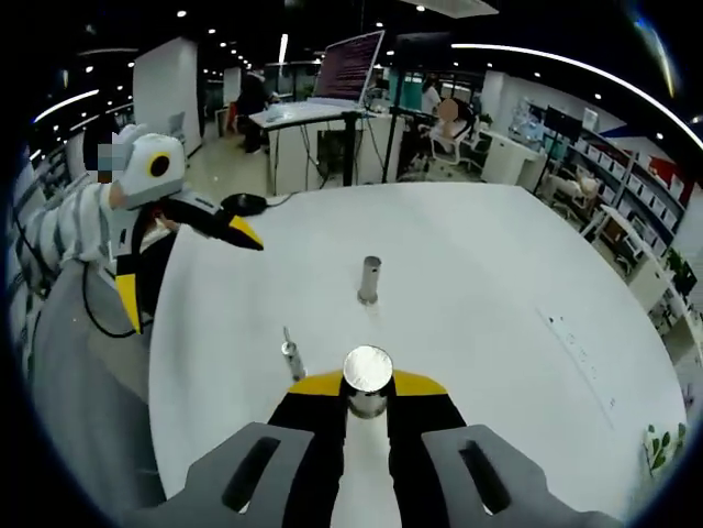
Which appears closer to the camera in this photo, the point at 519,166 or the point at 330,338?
the point at 330,338

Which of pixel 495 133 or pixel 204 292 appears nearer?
pixel 204 292

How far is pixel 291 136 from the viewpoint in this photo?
164.5 centimetres

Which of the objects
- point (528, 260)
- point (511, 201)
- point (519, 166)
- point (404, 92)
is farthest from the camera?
point (519, 166)

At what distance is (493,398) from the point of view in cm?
20.7

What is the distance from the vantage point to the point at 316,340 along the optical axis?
0.252m

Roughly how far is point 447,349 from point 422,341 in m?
0.033

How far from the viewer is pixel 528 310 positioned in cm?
30.8

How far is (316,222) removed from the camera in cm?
41.9

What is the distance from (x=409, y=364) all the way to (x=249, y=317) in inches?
7.82

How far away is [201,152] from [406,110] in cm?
391.1

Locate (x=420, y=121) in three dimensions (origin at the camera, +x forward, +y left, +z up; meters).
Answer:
(2.023, -0.598, 1.537)

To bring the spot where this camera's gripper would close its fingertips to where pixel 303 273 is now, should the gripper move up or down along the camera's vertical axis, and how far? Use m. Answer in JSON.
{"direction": "up", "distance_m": 0.056}

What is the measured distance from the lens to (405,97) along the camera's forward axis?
1402mm

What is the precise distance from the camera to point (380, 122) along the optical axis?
5.641 ft

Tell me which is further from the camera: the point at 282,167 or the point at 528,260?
the point at 282,167

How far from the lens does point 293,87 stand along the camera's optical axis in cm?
332.6

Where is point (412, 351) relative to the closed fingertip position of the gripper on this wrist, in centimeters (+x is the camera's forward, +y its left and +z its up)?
(12.7, -5.3, -3.3)

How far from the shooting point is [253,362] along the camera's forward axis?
0.725 feet

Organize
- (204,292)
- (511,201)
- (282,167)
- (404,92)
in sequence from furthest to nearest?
(282,167) > (404,92) > (511,201) > (204,292)

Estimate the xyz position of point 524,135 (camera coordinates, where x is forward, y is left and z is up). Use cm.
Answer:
(309.0, -308.4, 254.2)

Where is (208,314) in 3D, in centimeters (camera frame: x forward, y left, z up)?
(25.4, 20.4, -5.9)

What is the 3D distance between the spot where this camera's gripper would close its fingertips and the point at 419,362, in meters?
0.138

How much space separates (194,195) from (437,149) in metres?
2.333

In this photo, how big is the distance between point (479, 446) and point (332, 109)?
656mm

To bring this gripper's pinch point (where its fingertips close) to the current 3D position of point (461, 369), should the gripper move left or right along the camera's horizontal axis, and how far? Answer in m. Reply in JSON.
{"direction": "right", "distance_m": 0.112}

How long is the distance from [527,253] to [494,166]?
3.153m
